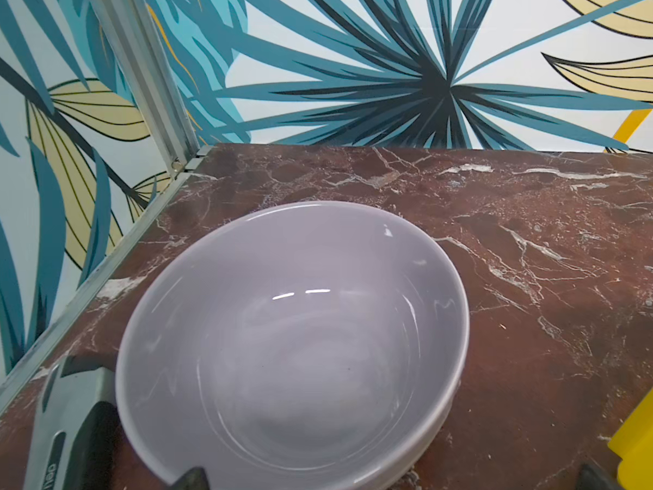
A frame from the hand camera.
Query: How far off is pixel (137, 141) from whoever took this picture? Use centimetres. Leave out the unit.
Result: 45
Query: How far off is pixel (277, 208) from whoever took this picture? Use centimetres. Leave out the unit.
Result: 23
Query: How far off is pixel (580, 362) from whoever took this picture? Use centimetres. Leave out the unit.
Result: 20
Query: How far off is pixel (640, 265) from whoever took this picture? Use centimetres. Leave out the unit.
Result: 24
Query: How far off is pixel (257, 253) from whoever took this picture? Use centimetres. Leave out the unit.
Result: 23
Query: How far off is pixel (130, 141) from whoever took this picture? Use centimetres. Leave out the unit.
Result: 44
